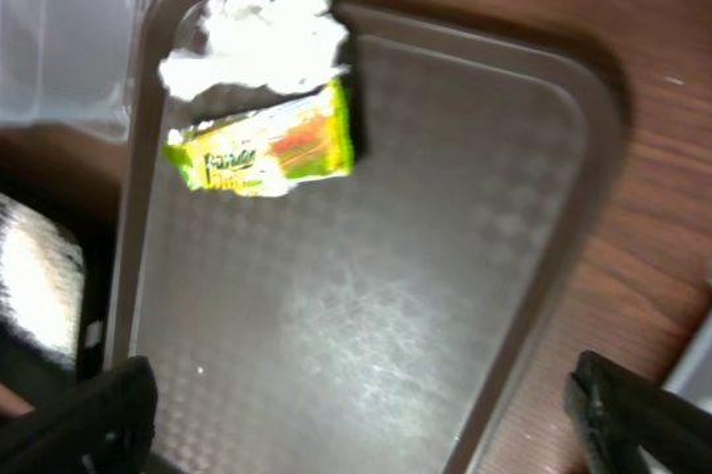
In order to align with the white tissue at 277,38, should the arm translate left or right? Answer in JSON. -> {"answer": "left"}
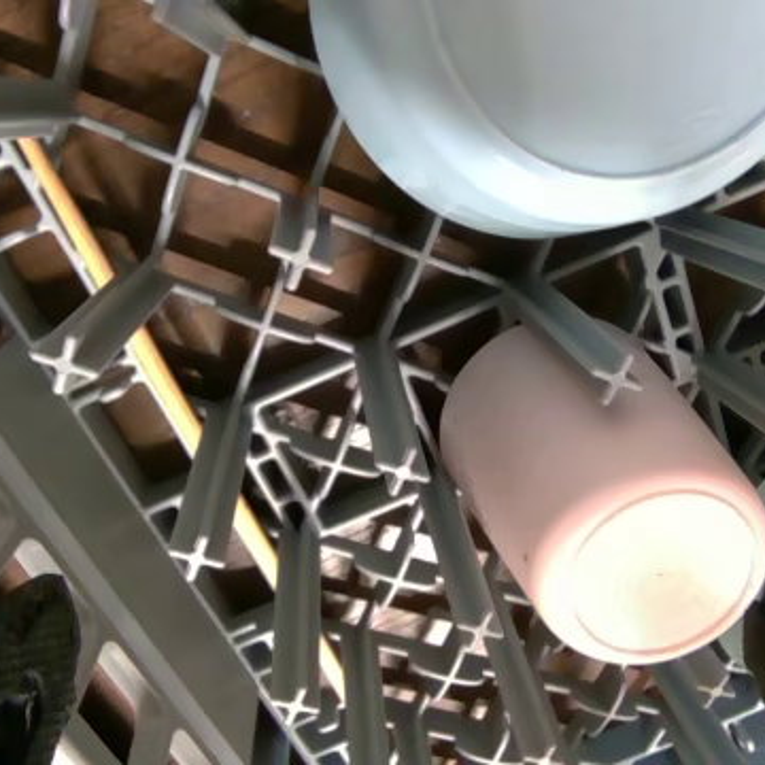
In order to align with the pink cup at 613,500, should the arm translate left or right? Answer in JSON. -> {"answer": "right"}
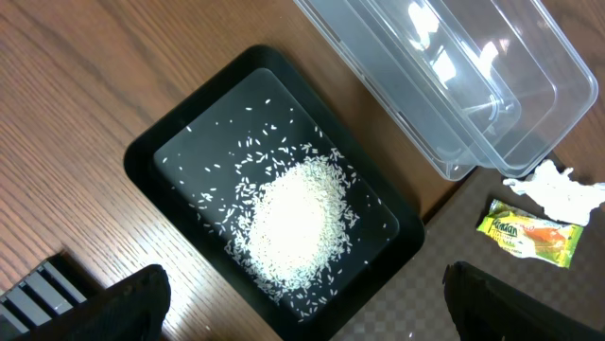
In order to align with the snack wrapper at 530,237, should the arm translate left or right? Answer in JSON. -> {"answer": "right"}
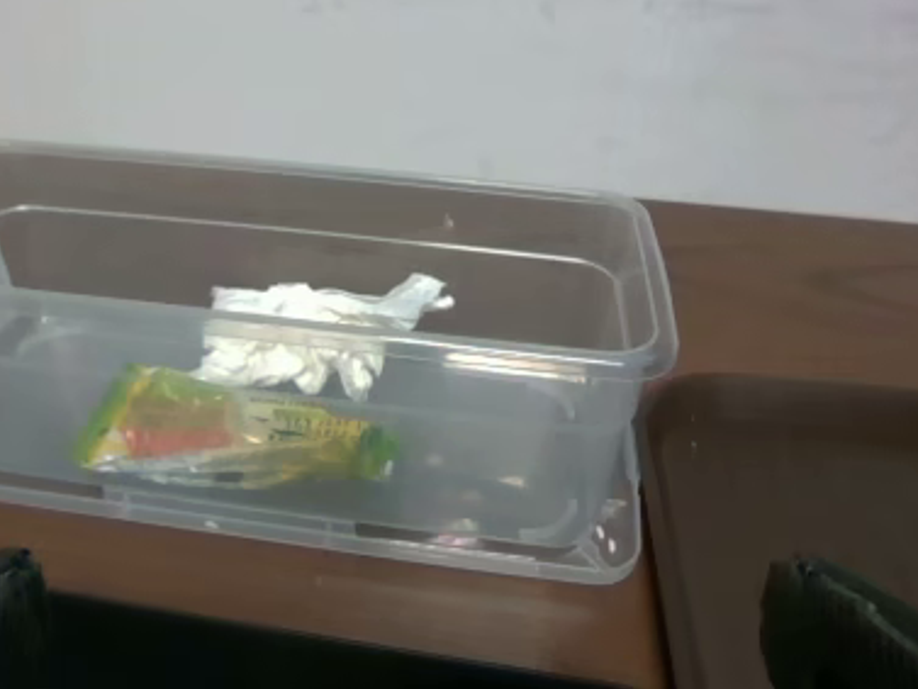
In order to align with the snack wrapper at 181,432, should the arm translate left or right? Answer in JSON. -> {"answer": "left"}
